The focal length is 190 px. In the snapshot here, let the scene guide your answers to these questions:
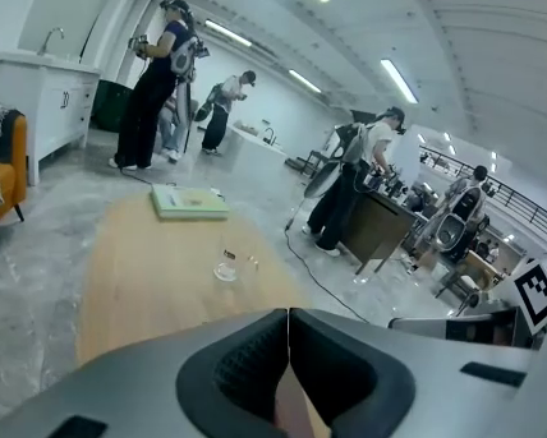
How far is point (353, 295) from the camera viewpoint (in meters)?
1.508

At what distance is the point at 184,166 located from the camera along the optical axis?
237.2 centimetres

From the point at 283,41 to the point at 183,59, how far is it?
13.451 ft

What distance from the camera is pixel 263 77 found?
186.91 inches

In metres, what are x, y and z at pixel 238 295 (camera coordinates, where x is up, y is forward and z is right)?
(-0.174, 0.422, -0.080)

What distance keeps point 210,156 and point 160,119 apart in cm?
121.8

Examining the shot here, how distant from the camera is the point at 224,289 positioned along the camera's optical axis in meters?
0.420

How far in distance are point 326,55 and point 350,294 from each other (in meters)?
4.985

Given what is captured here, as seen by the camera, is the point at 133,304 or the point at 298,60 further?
the point at 298,60

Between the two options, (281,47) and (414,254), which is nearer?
(414,254)

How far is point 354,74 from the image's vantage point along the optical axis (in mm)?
3808

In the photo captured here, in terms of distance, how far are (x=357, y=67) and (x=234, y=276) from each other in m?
4.657

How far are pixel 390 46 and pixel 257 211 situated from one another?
135.34 inches

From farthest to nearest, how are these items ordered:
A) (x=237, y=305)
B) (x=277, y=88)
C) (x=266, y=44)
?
(x=277, y=88)
(x=266, y=44)
(x=237, y=305)

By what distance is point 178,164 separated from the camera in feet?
7.712

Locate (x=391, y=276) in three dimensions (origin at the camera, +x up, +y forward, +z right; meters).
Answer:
(-0.742, 2.164, 1.490)

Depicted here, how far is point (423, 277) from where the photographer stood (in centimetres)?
264.8

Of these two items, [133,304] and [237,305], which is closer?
[133,304]

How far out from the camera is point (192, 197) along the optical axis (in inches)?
25.76

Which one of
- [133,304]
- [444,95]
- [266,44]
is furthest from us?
[266,44]

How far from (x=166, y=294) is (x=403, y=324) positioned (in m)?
0.385

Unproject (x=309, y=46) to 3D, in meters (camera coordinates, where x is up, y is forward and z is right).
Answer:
(4.029, 3.550, 0.794)

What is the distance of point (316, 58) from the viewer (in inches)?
155.63
